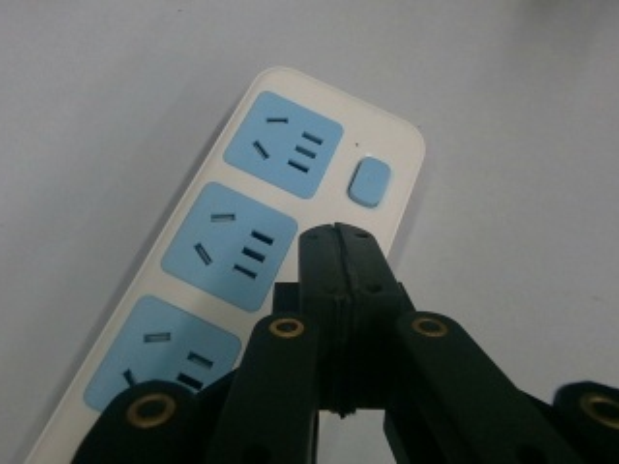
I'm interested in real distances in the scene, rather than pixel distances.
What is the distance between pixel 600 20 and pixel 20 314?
0.319 meters

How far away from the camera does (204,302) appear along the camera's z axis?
13.0 cm

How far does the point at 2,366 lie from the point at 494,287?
188 millimetres

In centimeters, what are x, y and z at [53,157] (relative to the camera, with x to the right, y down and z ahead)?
(-10.3, -3.0, 16.5)

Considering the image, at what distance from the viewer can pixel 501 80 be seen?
0.704 ft

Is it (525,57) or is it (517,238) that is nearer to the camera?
(517,238)

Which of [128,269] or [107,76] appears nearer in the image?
[128,269]

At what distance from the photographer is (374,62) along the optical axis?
0.205 meters

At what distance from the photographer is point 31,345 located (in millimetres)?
143

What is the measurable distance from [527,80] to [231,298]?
188mm

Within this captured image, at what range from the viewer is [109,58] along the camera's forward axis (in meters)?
0.183

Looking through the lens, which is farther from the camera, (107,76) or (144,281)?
(107,76)

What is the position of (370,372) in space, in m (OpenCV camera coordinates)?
(0.011, 0.025, 0.074)

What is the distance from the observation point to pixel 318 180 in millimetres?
148

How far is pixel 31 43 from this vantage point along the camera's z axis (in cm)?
17.9

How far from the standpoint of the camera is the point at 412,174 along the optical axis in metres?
0.156

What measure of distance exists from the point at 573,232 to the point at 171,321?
0.578 ft

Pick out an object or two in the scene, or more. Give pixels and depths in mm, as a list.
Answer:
- small blue button [370, 180]: 150 mm
